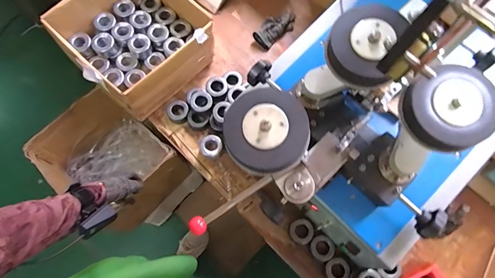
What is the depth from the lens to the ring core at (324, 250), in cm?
78.8
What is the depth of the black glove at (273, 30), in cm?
102.1
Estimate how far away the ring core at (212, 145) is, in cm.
86.3
